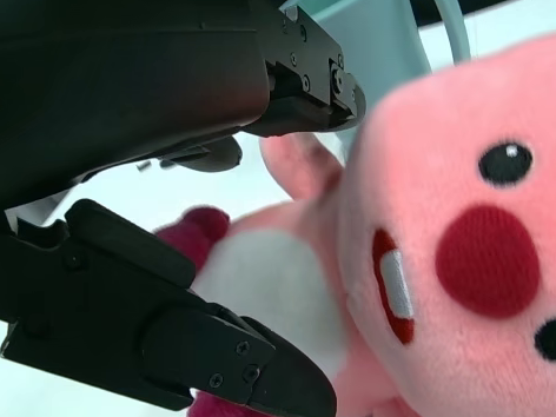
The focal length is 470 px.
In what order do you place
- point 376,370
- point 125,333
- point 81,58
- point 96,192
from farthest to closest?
point 96,192, point 376,370, point 125,333, point 81,58

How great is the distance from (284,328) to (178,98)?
0.085 meters

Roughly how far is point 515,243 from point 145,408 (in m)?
0.216

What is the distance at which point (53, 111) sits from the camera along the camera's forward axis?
63 millimetres

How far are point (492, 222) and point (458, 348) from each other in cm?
2.7

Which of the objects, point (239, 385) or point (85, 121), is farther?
point (239, 385)

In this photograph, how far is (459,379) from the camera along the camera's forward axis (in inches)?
3.80

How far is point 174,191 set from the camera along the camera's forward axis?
43.1 centimetres

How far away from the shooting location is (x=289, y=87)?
0.123m

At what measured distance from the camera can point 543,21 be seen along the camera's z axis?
13.05 inches

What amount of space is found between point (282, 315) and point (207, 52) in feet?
0.275

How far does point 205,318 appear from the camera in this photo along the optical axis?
0.095m

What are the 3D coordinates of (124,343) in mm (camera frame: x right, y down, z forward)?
(-29, 26, 87)

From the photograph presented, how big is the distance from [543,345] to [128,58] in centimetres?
9.0

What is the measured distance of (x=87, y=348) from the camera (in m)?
0.083

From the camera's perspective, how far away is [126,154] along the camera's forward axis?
0.242 feet

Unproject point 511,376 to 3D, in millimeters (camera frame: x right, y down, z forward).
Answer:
(47, 34, 92)

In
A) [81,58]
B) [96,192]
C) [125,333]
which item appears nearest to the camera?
[81,58]

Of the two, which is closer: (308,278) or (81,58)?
(81,58)

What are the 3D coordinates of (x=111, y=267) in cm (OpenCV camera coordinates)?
(-3.0, 1.1, 8.5)

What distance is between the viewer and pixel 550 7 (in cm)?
34.0

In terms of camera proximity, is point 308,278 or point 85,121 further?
point 308,278
